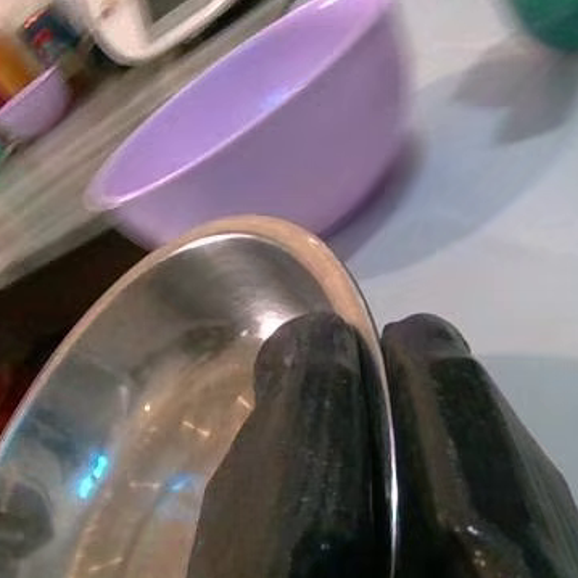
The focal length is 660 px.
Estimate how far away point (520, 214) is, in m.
0.187
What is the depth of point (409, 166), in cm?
24.7
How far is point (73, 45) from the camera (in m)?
1.079
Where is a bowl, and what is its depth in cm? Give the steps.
Pixel: (34, 111)
Edges: (5, 134), (66, 84)
Size in the image = √((66 − 5)² + (134 − 84)²) = 79 px
Real size ≈ 12.4 cm
Distance from the camera = focal length × real size ÷ size in the image = 660 × 12.4 ÷ 79 = 103.6 cm
